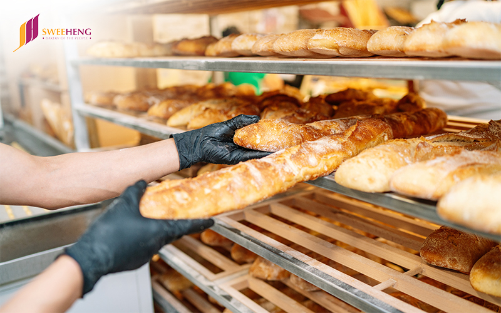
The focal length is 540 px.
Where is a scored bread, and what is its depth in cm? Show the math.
Pixel: (260, 175)
Edge pixels: (143, 215), (389, 132)
Apparent span = sqrt((389 - 143)^2 + (215 - 132)^2) = 260 px
Real span: about 37.1 cm
Depth = focal length * real span / apparent span = 540 * 37.1 / 260 = 77.1 cm
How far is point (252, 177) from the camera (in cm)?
76.3
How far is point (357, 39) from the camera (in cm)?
92.0
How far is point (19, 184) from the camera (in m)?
0.94
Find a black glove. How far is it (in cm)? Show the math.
Pixel: (126, 238)
Edge pixels: (74, 259), (210, 219)
Apparent span = sqrt((210 - 74)^2 + (259 - 219)^2) = 142 px
Real span: about 18.5 cm
Depth = focal length * real span / apparent span = 540 * 18.5 / 142 = 70.4 cm
